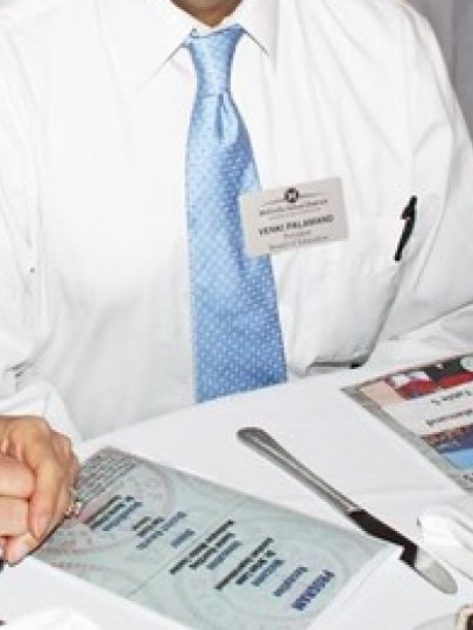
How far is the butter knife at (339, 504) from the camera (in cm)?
132.6
